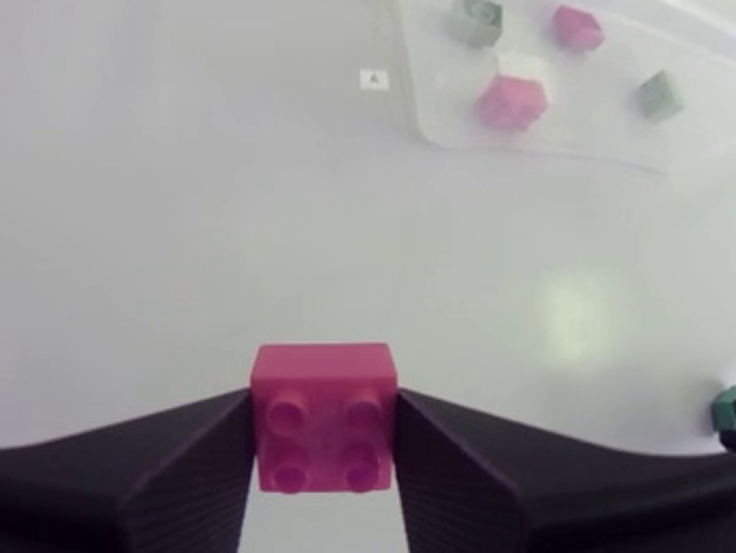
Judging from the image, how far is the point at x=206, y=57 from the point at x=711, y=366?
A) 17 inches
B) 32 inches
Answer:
A
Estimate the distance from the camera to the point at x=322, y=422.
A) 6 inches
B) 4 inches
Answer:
B
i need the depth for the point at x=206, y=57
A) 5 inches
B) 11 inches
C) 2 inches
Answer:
B
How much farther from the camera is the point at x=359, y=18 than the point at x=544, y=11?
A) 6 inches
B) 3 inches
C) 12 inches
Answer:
A
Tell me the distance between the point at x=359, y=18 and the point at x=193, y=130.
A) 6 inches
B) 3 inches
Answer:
A
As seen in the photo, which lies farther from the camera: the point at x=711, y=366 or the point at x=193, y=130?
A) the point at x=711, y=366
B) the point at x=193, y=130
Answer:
A
